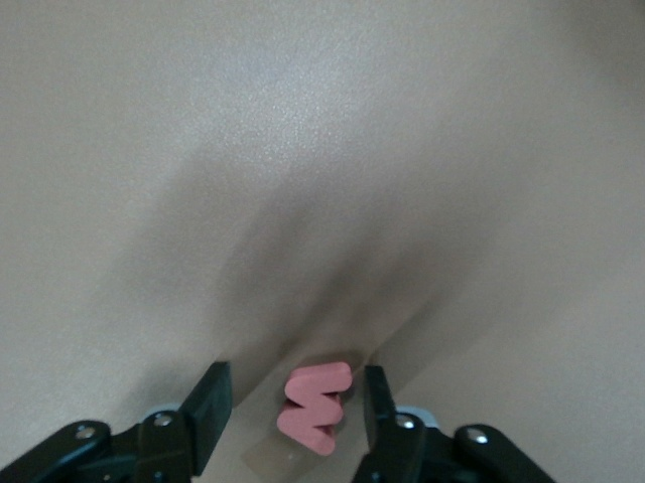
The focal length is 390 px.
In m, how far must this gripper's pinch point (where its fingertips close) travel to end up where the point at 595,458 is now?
0.13

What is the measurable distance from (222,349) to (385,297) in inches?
2.66

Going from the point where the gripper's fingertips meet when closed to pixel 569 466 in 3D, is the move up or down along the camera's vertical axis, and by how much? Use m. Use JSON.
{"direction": "down", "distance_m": 0.036}

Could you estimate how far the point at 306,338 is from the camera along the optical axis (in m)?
0.15

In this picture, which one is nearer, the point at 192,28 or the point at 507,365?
the point at 192,28

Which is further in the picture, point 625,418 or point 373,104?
point 625,418

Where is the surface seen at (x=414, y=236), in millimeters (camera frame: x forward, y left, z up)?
(150, -34, 2)

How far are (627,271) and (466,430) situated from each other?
0.334ft

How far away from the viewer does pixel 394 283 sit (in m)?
0.15

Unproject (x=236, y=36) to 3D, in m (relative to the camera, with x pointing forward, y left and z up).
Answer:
(0.138, 0.032, 0.074)

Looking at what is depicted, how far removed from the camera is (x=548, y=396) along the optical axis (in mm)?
161

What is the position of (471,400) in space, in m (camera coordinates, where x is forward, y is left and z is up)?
(0.160, -0.060, -0.065)

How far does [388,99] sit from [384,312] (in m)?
0.08

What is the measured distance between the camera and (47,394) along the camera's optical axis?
0.15m

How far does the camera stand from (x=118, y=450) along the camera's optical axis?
107 millimetres

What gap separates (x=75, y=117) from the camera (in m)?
0.14

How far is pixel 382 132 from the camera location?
0.14 metres

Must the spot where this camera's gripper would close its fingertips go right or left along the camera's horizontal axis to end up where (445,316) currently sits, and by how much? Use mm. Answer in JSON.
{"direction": "right", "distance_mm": 59}

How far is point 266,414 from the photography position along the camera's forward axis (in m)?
0.16

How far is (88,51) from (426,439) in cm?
17.0

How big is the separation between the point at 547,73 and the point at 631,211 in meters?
0.06

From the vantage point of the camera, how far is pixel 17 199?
143 mm

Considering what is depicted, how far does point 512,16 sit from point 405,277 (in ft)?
0.34

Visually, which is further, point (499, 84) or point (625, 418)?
point (625, 418)

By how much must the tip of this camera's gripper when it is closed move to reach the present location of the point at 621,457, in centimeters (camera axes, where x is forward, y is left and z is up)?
(0.1, -13.7, -3.2)
